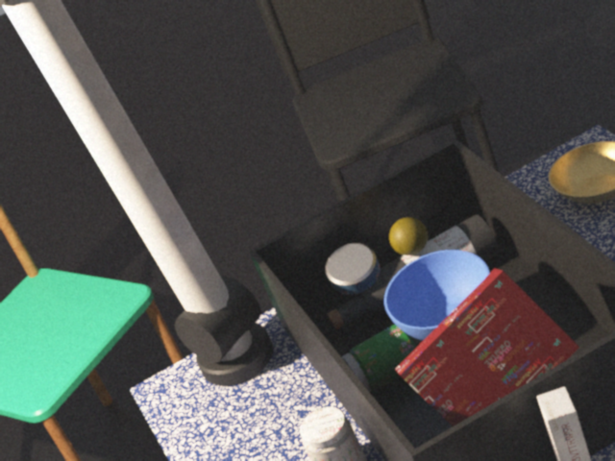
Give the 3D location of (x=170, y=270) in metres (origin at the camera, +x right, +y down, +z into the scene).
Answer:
(-0.217, 0.063, 2.131)

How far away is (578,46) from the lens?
4.294 meters

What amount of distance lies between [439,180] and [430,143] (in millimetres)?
1859

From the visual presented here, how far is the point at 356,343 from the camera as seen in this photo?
2.199 m

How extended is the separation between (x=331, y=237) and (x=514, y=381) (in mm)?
490

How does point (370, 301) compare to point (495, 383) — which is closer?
point (495, 383)

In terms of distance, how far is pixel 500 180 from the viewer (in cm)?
213.5

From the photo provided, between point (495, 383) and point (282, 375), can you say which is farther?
point (282, 375)

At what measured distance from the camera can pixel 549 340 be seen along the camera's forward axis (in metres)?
1.879

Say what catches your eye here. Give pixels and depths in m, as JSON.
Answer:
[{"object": "can", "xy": [353, 269], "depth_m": 2.184}, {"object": "jar", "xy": [331, 436], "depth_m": 1.908}]

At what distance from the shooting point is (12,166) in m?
4.943

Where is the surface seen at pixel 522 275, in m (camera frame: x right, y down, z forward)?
(0.351, 0.073, 2.198)

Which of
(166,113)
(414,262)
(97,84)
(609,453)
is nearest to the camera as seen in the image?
(609,453)

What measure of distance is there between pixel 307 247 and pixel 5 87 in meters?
3.574

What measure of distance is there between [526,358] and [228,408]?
1.772ft

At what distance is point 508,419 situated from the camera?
1.755 m

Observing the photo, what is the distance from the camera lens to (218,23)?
534.2 centimetres

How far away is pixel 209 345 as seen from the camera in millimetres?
2179
